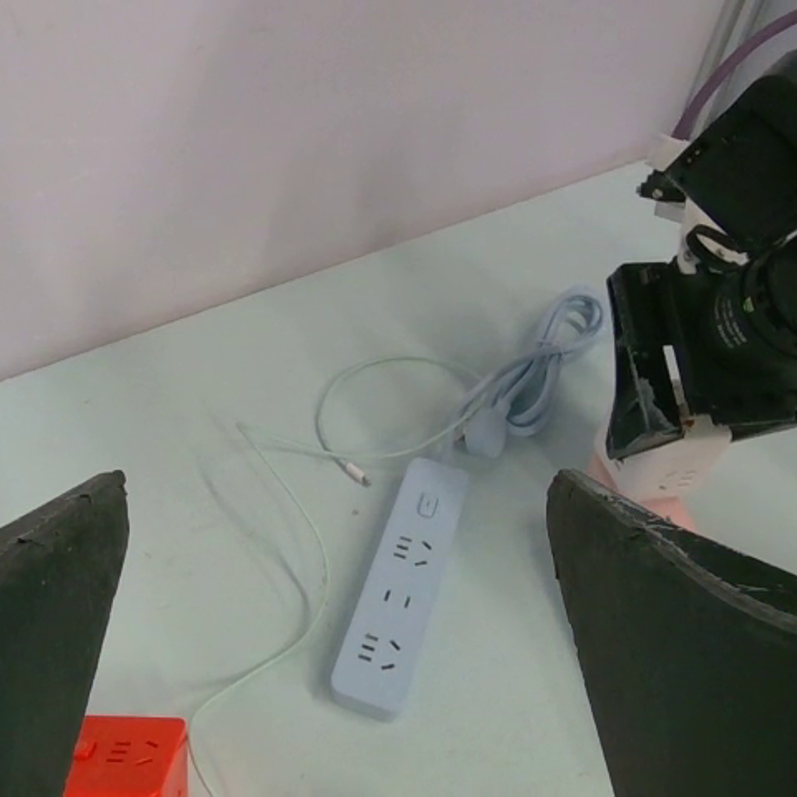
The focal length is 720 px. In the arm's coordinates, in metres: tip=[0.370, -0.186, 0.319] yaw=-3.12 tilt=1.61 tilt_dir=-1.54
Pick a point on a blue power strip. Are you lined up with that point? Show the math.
Blue power strip: at (396, 588)
Going straight down, the gripper lands: below the image
Gap right in the image ~ 0.033 m
Gap up in the image ~ 0.125 m
Image right, in the arm's axes = (cos(yaw), sin(yaw)) = (cos(-3.12), sin(-3.12)) = (-1.000, -0.022)
Image up, in the arm's axes = (-sin(yaw), cos(yaw)) = (0.022, -1.000)
Move = gap right * image right + gap up * image up = 0.033 * (-1.000, -0.022) + 0.125 * (0.022, -1.000) = (-0.030, -0.126) m
New position = tip + move = (0.370, -0.186) + (-0.030, -0.126) = (0.340, -0.312) m
Length of the move = sqrt((-0.030)**2 + (-0.126)**2) = 0.130 m
Lined up (within 0.02 m)? 0.130 >= 0.02, so no
